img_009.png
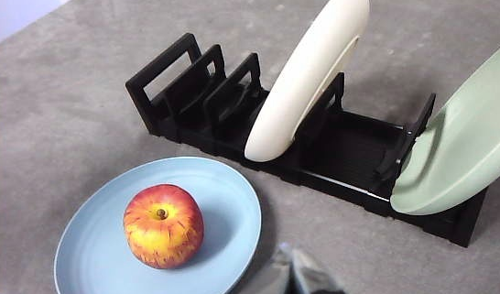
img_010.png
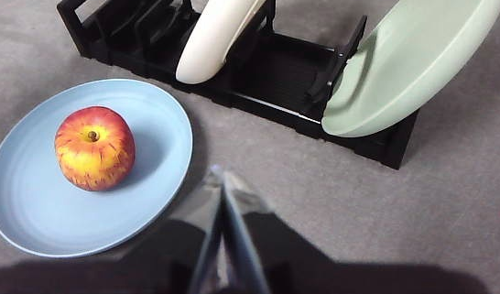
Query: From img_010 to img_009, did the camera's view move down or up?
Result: up
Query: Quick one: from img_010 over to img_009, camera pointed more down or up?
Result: up
